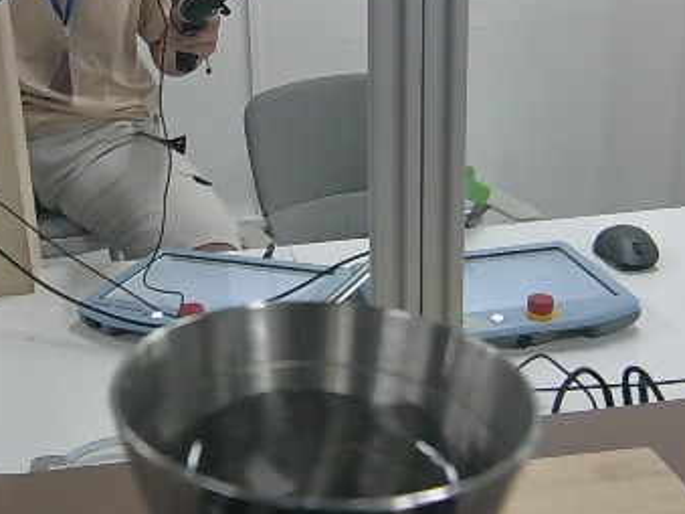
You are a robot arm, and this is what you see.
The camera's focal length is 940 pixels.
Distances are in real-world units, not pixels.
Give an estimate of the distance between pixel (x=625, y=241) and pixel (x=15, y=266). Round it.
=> 81 centimeters
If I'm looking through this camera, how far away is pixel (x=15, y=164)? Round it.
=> 120 centimeters
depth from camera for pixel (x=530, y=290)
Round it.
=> 118 centimeters
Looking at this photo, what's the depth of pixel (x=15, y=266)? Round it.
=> 117 centimeters
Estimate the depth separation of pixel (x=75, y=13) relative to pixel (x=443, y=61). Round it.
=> 98 centimeters
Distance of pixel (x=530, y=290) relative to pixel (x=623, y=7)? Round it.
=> 185 centimeters
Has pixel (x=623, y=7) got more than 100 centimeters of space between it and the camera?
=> Yep
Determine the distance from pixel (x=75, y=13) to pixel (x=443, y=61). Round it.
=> 116 centimeters
